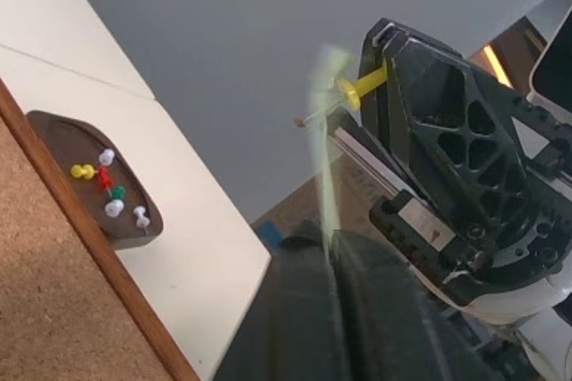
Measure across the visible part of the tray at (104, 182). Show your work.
Real size ≈ 9.3 cm
Edges: (59, 114), (145, 243)
Apparent size = √((145 - 59)² + (243 - 114)²) = 155 px
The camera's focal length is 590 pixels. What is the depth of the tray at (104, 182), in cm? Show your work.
Distance from the camera = focal length × real size / apparent size = 590 × 9.3 / 155 = 35.4 cm
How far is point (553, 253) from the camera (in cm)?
17.4
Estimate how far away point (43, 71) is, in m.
0.405
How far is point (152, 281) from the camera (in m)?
0.333
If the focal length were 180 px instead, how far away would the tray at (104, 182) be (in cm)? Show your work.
Distance from the camera = focal length × real size / apparent size = 180 × 9.3 / 155 = 10.8 cm
